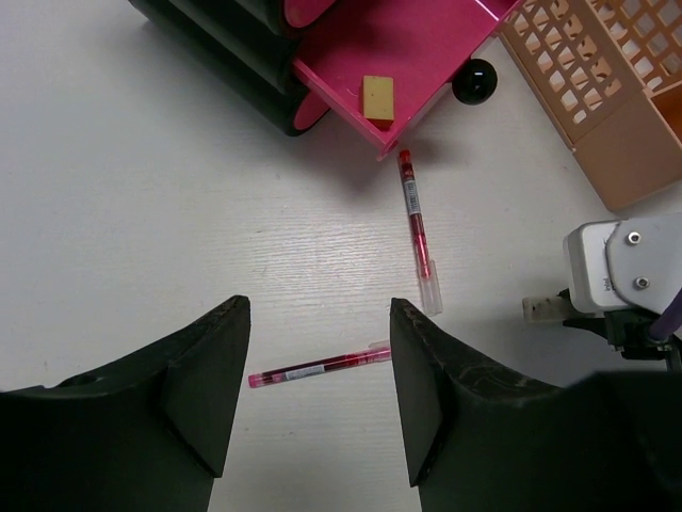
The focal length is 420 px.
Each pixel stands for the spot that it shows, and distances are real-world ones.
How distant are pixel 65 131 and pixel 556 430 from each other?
16.96 inches

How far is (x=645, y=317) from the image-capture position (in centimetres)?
18.5

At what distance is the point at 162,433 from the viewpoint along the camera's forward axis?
0.076 meters

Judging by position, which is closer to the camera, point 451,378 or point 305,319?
point 451,378

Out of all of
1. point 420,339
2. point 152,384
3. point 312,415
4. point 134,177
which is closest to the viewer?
point 152,384

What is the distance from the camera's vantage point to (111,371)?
0.082 m

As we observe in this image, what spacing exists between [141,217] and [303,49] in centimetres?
18.8

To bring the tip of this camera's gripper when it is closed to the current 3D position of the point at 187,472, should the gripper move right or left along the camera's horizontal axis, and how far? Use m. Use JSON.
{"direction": "left", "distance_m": 0.026}

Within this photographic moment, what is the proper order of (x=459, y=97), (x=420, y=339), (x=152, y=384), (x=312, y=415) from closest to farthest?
(x=152, y=384) < (x=420, y=339) < (x=459, y=97) < (x=312, y=415)

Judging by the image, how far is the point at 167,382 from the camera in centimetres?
7.8

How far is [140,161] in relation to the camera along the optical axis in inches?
14.15

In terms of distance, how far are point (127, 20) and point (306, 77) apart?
0.772ft

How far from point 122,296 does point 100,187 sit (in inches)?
3.81

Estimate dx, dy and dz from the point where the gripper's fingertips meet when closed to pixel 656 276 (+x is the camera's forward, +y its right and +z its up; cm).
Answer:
(3.0, 14.6, 0.9)

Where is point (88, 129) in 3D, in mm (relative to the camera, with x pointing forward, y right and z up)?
(364, -214, 115)

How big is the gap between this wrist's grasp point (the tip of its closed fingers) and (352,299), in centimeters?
19.4

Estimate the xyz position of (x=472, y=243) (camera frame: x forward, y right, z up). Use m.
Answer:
(0.356, 0.119, 0.014)

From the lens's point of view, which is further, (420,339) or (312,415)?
(312,415)

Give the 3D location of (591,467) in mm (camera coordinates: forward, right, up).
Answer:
(37, 23, -18)

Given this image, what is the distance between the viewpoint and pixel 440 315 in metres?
0.342

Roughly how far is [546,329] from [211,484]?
315 mm

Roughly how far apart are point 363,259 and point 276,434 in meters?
0.153

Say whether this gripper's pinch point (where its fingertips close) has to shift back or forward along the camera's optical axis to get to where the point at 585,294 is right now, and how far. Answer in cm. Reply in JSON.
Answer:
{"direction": "forward", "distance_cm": 4.4}

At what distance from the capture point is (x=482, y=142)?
37.5cm

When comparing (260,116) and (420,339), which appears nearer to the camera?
(420,339)

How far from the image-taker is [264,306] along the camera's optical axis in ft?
1.109

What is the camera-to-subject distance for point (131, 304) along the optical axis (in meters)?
0.334
